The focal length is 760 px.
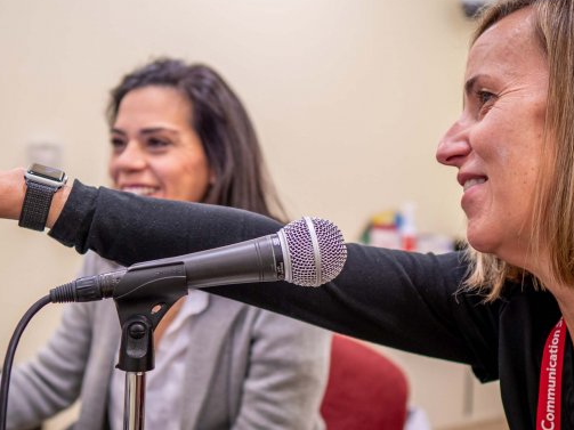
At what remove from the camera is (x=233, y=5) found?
3016 mm

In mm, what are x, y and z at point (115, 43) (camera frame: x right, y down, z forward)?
(-619, -619, 2714)

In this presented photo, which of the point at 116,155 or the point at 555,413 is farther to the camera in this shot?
the point at 116,155

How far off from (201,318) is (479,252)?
2.00 feet

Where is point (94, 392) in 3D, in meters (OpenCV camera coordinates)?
(-0.38, 0.35, 1.50)

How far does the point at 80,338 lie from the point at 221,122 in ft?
1.82

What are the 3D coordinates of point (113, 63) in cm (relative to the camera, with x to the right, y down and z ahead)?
(-63, -55, 271)

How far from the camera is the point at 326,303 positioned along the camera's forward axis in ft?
3.48

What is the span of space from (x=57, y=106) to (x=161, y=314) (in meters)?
2.07

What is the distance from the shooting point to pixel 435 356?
1.18 m

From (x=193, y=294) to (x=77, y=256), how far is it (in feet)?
4.28

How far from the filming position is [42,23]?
254 cm

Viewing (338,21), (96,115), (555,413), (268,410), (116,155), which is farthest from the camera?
(338,21)

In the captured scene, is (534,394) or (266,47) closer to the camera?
(534,394)

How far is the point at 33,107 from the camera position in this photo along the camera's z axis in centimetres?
254

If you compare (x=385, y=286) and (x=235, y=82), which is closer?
(x=385, y=286)

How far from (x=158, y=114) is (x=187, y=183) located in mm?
159

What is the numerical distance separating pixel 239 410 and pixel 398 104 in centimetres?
244

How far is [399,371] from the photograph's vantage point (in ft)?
5.83

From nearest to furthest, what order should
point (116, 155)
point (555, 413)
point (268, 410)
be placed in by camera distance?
point (555, 413) → point (268, 410) → point (116, 155)

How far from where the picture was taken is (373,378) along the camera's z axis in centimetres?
176

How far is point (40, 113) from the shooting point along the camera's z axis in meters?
2.56

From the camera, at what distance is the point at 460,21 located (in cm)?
381
